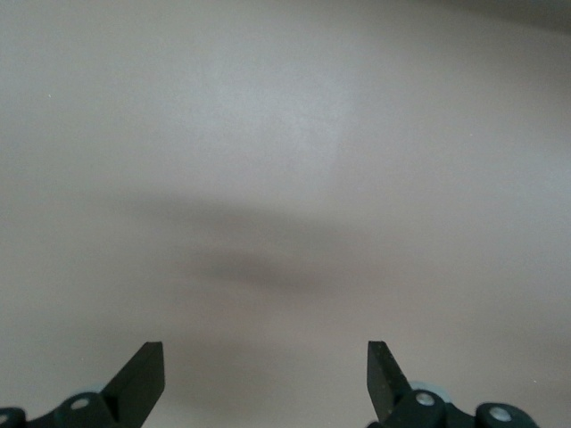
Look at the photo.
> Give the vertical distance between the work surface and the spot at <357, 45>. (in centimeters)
0.0 centimetres
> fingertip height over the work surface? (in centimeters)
31.6 centimetres
